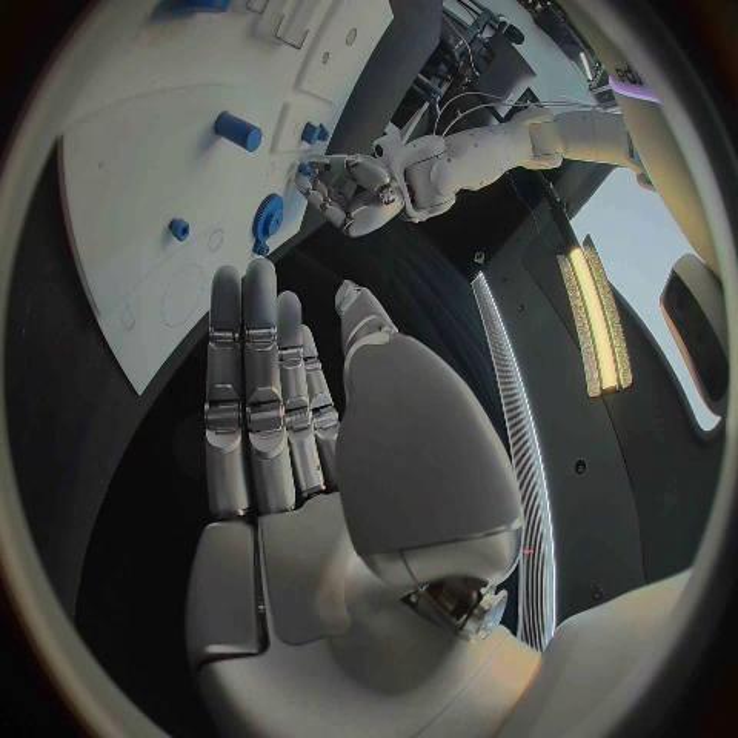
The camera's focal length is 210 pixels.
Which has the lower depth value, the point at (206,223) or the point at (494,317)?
Should be the point at (206,223).
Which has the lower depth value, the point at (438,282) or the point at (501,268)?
Should be the point at (438,282).
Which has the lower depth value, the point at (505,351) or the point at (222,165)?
Should be the point at (222,165).
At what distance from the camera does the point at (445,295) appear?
Around 1.95 m.
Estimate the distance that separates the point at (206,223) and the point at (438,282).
Roughly 2.17 m in a straight line.
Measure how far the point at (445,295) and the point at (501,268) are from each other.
~1.52 m
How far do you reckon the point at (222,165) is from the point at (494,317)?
Roughly 3.00 m.
